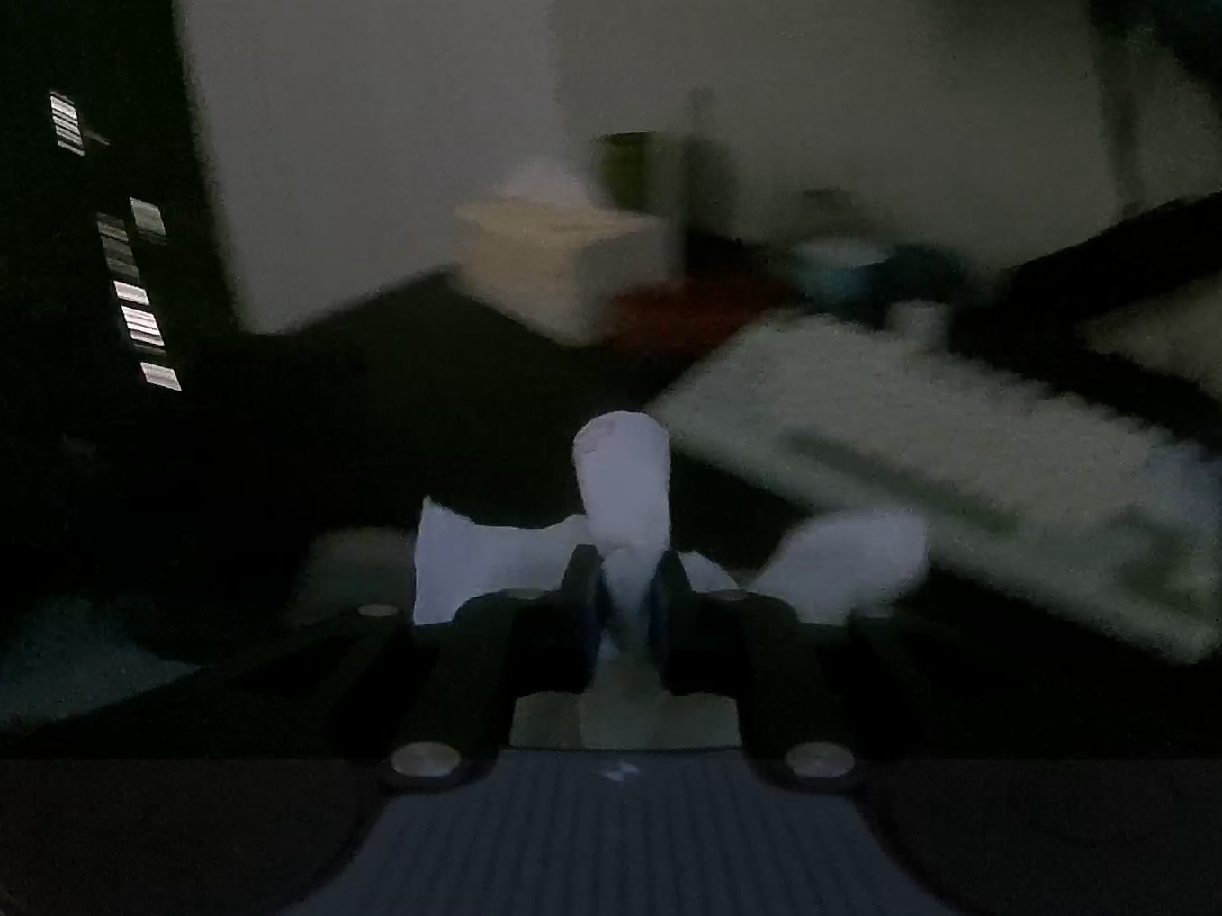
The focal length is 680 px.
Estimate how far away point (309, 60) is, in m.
0.87
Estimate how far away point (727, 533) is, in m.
0.31
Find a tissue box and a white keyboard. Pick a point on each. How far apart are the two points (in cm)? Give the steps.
Tissue box: pixel (549, 266), depth ≈ 45.2 cm
White keyboard: pixel (1074, 507), depth ≈ 26.8 cm
Difference across the image ≈ 30.2 cm
Depth difference = 45.2 − 26.8 = 18.4 cm
Distance = √(difference across the image² + depth difference²) = √(30.2² + 18.4²) = 35.4 cm
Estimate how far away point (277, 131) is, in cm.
95.8
